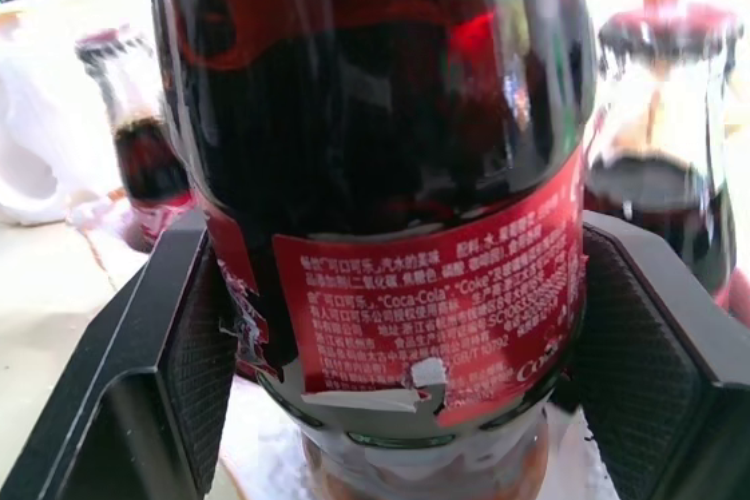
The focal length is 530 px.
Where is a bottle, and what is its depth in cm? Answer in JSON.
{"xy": [404, 235], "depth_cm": 5.2}
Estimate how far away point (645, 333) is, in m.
0.062
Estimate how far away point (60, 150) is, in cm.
42.7
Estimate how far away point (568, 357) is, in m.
0.070
